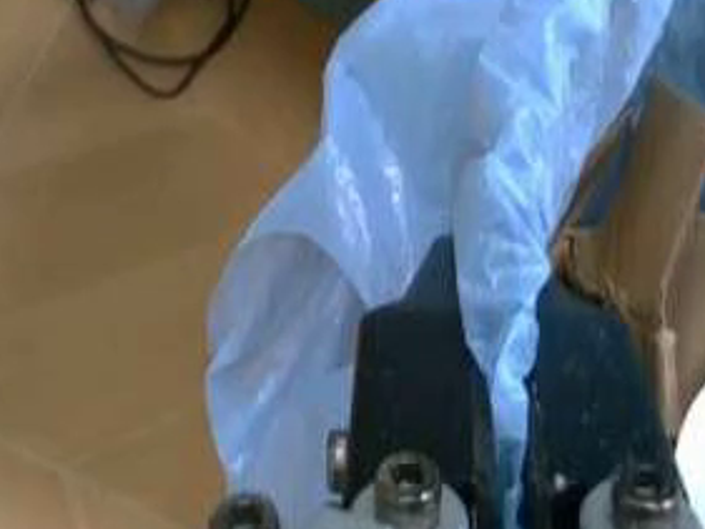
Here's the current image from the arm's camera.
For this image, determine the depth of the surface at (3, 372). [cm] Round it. approx. 86 cm
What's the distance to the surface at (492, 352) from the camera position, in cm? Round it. approx. 11 cm
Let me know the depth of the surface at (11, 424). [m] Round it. approx. 0.84 m
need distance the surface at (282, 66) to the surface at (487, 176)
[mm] approx. 1031 mm
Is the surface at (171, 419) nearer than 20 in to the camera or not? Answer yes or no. no
